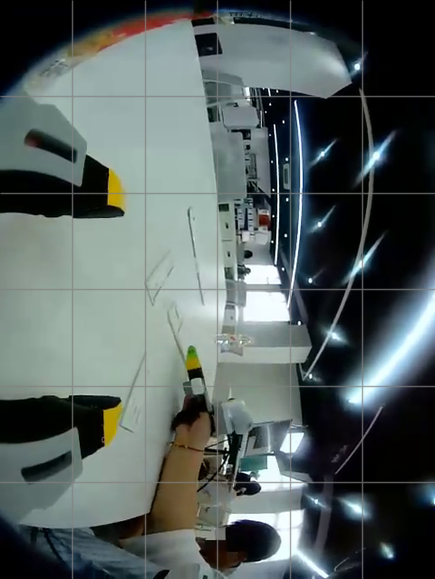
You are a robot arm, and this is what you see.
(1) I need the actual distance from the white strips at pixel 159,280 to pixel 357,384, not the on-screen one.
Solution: 3.29 metres
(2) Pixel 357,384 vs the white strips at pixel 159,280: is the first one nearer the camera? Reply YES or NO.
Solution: NO
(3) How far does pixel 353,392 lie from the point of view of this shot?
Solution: 2.19 metres
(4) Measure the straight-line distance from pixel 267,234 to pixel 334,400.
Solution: 4.94 metres
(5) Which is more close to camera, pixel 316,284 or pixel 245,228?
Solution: Pixel 316,284
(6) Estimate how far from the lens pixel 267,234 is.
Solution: 5.58 metres
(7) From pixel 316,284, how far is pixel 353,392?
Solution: 2.64 metres
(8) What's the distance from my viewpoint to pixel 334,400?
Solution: 2.68 metres
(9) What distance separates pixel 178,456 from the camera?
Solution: 0.26 metres
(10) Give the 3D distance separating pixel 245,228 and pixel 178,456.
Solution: 5.54 metres
